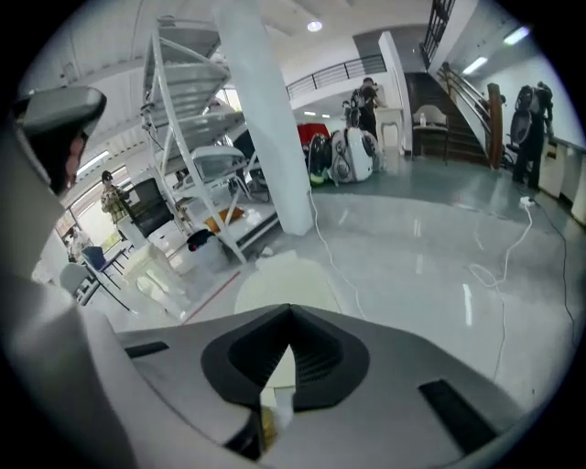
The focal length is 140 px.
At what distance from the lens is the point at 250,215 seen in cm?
118.2

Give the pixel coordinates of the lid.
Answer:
[284, 275]

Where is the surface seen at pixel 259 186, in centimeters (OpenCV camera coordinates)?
(-32.1, -47.1, 132.1)

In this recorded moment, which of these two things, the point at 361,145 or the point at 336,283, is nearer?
the point at 336,283

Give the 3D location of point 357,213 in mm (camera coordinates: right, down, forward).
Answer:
(413, -124, 817)

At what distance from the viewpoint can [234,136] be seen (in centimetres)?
142.9

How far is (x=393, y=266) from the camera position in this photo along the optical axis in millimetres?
599

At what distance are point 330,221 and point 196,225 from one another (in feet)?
4.688

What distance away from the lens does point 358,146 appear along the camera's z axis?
31.23 inches

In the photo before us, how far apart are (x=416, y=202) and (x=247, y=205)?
1410mm

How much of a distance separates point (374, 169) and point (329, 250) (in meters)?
0.848

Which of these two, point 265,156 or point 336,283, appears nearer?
point 336,283

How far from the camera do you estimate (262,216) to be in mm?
1103

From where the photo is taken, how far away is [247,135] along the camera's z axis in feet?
4.677

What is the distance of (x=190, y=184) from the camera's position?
115.1 cm

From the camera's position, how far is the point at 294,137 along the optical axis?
0.797m

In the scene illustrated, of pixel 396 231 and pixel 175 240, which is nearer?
pixel 396 231

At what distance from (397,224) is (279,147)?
836 mm
